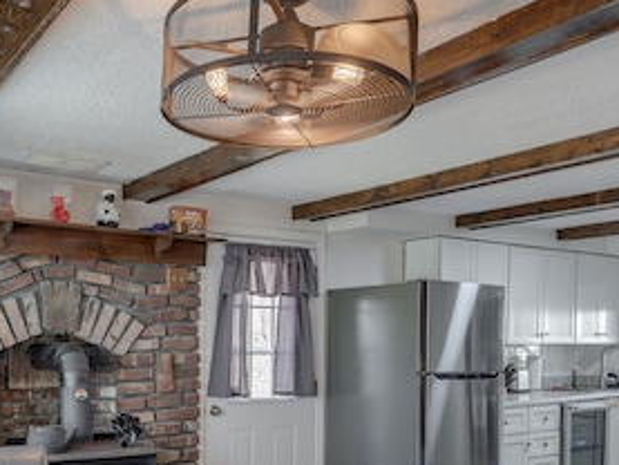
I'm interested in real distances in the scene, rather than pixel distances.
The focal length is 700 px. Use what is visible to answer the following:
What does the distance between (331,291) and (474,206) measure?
1119 millimetres

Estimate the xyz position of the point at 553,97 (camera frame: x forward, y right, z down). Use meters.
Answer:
(3.07, 0.88, -0.48)

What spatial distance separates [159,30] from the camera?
2.16 meters

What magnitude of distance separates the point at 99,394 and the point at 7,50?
254 cm

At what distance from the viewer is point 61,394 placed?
3624mm

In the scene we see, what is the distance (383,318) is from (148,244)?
5.36 ft

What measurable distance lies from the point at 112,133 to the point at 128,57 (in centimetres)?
81

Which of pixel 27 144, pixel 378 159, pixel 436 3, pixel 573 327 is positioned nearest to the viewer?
pixel 436 3

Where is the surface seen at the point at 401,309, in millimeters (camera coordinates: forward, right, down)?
(4674, 551, 510)

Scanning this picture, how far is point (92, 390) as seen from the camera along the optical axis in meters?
4.02

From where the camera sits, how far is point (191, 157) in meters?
3.56

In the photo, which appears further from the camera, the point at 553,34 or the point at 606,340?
the point at 606,340

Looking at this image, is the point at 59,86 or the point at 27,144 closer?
the point at 59,86

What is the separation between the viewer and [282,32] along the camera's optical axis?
5.29 feet

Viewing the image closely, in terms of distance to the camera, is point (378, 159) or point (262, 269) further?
point (262, 269)

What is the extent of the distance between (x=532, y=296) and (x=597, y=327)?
0.91 meters

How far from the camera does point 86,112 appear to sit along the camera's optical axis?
2.82 m

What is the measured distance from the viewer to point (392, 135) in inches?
135

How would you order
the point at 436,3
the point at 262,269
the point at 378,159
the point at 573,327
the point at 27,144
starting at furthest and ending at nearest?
the point at 573,327
the point at 262,269
the point at 378,159
the point at 27,144
the point at 436,3

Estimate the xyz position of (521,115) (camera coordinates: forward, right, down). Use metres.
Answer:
(3.25, 0.82, -0.44)

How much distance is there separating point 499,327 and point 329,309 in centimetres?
113

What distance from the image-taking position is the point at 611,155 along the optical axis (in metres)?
3.61

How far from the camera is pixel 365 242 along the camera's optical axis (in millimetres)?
5388
